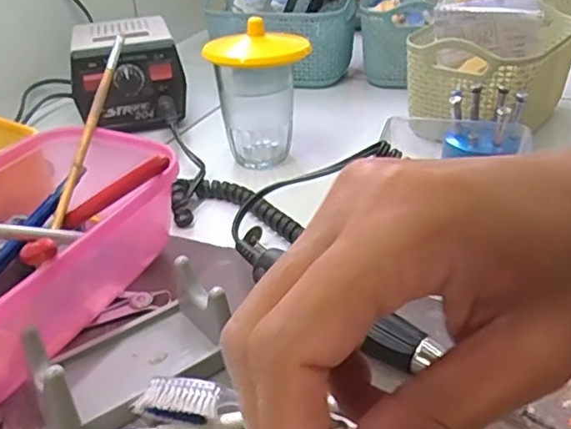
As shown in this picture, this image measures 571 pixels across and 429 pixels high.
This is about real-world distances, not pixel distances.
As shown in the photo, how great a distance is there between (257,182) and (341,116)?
0.462 ft

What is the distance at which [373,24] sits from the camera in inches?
24.75

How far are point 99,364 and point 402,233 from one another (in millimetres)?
227

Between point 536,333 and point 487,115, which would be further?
point 487,115

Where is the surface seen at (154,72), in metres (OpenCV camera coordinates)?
(-0.121, -0.132, 0.558)

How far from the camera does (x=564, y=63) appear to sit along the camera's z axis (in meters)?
0.535

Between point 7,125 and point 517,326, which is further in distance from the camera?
point 7,125

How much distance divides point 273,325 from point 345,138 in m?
0.436

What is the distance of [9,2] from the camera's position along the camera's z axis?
65.1 cm

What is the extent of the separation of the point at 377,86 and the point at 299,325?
57.7 centimetres

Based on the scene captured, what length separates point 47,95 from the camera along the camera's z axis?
0.658m

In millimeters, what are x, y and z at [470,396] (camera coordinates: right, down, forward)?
(43, 42, 142)

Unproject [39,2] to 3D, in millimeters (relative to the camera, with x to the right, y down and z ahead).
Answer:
(-269, -231, 659)

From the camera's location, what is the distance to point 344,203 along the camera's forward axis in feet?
0.504

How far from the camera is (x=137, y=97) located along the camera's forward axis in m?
0.570

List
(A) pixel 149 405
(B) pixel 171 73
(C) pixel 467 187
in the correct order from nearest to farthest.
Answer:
(C) pixel 467 187
(A) pixel 149 405
(B) pixel 171 73

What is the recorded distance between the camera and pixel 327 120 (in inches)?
22.75

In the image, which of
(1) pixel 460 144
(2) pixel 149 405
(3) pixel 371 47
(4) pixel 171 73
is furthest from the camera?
(3) pixel 371 47

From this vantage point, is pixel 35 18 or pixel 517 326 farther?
pixel 35 18

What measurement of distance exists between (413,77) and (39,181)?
0.314m

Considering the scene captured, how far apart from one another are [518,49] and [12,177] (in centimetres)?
41.5

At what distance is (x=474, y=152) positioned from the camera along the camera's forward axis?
44.1 cm

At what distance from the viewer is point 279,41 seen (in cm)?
47.9
